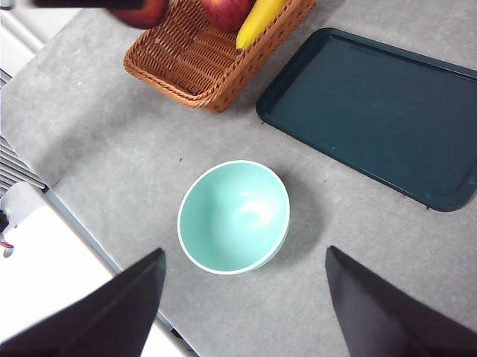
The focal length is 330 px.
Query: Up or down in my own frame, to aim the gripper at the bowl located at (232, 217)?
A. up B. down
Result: B
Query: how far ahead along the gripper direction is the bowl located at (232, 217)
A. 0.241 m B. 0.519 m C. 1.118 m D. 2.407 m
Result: A
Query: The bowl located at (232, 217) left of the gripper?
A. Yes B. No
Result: A
